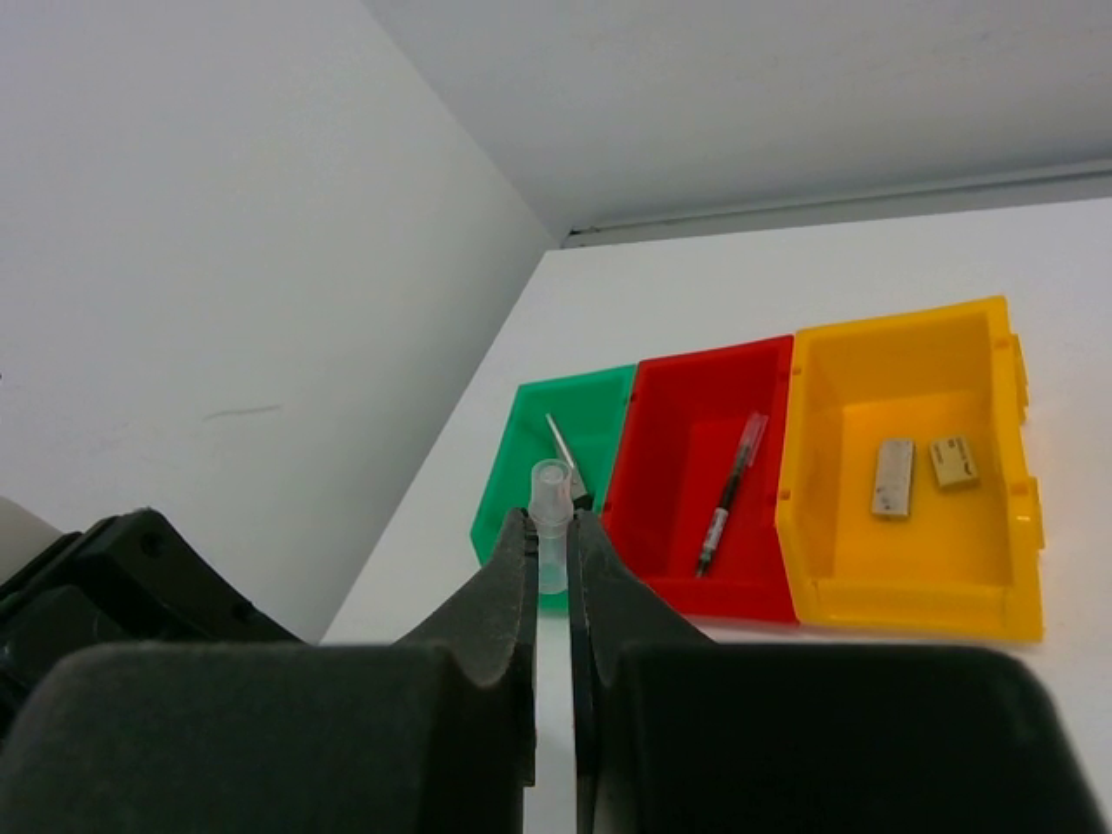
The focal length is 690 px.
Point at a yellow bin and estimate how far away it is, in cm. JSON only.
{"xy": [928, 374], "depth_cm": 43.7}
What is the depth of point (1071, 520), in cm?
36.8
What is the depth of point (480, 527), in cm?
53.1
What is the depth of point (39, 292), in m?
0.579
